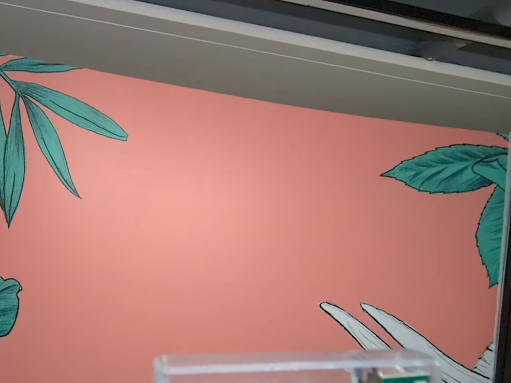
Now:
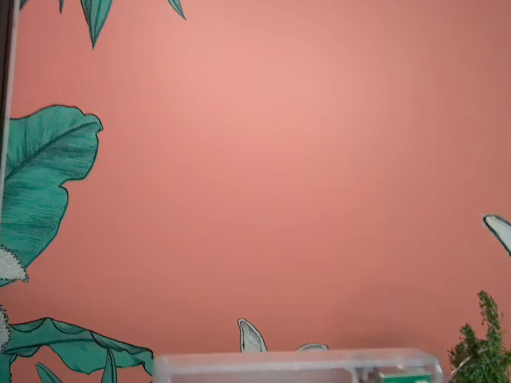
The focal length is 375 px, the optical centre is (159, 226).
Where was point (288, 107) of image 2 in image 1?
[168, 249]
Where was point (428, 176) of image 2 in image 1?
[275, 282]
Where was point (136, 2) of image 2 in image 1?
[41, 191]
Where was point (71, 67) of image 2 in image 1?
out of view
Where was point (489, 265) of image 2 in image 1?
[334, 339]
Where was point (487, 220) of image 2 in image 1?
[322, 306]
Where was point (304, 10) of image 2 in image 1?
[166, 184]
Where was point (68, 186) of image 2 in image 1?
out of view
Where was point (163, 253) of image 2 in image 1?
out of view
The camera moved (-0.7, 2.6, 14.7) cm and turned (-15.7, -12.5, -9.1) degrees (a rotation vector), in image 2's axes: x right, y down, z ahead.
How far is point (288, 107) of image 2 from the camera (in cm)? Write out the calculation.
Same point in image 1: (168, 249)
Lens distortion: small, but non-square pixels can throw off triangulation
Estimated depth ≈ 55.9 cm
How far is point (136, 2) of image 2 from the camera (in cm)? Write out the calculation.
Same point in image 1: (41, 191)
Lens distortion: small, but non-square pixels can throw off triangulation
Estimated depth ≈ 53.4 cm
